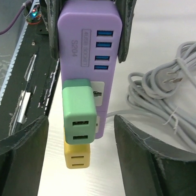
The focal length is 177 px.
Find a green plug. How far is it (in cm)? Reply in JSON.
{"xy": [79, 109], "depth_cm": 13.8}
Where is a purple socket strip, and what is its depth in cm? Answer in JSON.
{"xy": [89, 36], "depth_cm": 13.8}
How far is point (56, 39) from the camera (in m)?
0.137
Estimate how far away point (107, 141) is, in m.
0.328
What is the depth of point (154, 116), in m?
0.312
